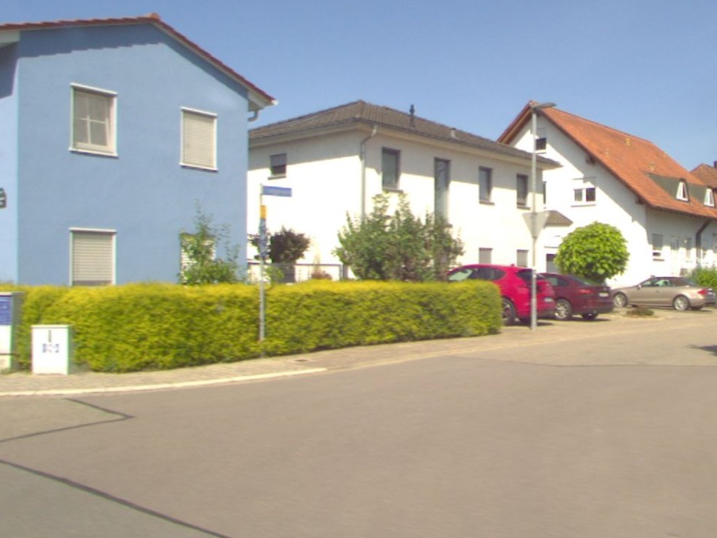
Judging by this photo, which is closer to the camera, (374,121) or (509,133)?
(374,121)

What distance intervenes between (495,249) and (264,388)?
18465mm

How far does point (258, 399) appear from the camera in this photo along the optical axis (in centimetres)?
885

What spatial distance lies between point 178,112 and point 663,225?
26.9 metres

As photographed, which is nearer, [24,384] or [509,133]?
[24,384]

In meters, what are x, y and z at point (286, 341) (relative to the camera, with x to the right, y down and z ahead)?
(-1.16, 1.16, 12.29)

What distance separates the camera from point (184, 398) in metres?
9.03

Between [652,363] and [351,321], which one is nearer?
[652,363]

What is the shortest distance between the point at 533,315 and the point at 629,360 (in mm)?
5502

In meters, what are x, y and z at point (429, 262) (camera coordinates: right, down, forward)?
(1.61, -0.14, 16.13)

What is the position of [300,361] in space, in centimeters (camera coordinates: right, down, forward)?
(-94, 148, 1238)

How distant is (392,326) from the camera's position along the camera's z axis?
46.0 feet

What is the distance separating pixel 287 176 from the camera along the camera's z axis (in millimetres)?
24618

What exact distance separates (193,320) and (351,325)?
10.5 ft

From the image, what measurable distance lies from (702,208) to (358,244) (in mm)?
29909

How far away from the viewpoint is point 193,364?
11.2 m

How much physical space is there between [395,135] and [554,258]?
434 inches

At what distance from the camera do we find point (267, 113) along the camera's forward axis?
18.9 metres

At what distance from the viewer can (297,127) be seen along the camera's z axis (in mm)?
27013

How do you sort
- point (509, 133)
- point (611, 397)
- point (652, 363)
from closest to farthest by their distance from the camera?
point (611, 397) → point (652, 363) → point (509, 133)

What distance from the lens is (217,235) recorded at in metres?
15.9

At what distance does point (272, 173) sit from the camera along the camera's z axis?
2509 centimetres

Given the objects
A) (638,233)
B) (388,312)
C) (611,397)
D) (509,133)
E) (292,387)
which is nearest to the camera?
(611,397)
